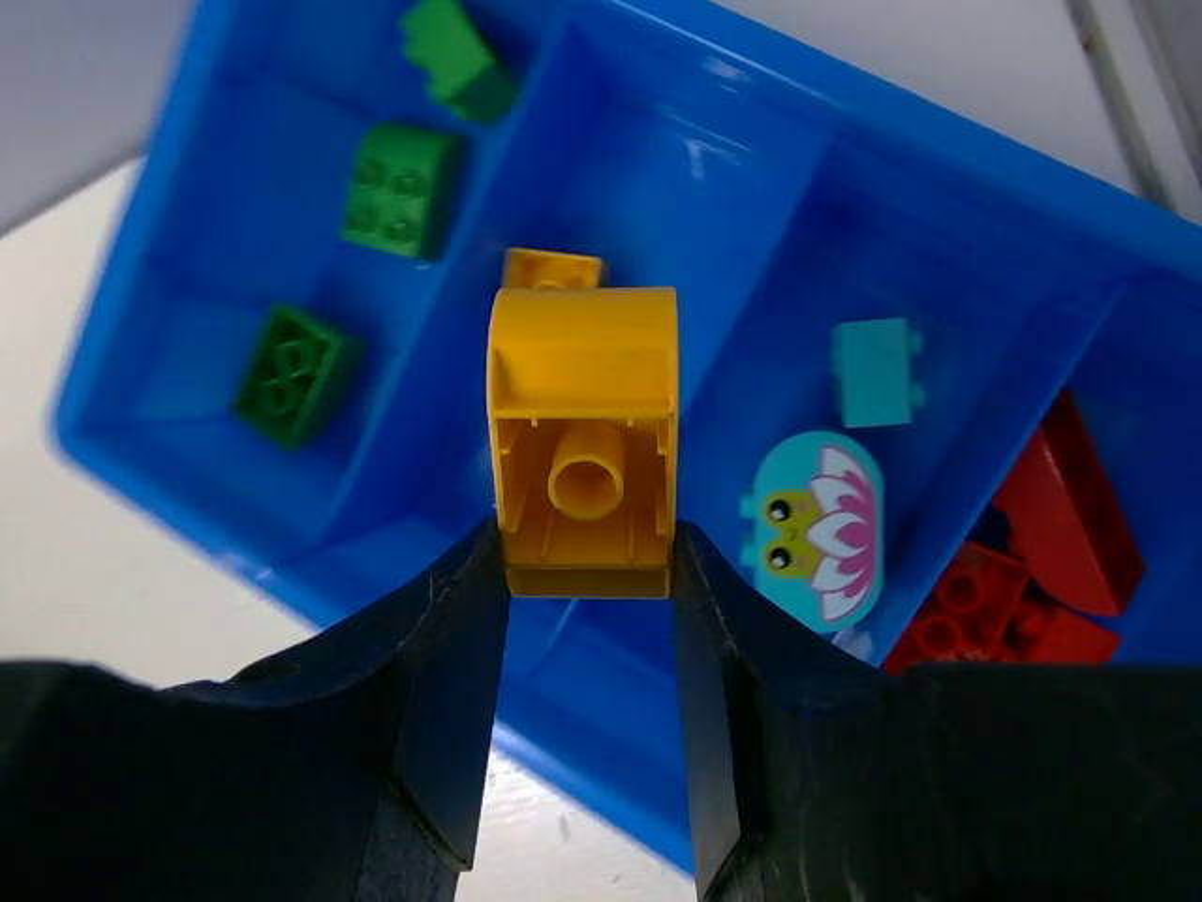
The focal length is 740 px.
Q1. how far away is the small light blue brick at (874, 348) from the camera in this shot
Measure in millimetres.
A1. Around 218 mm.

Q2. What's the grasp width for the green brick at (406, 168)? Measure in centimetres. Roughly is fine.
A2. That'd be about 4 cm.

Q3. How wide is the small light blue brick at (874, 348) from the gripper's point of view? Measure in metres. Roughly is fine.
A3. About 0.02 m.

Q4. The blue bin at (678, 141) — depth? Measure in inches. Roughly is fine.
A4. Its depth is about 10 in.

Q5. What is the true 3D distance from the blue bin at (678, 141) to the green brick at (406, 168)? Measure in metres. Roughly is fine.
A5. Close to 0.10 m.

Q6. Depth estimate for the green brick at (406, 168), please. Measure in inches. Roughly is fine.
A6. 10 in from the camera.

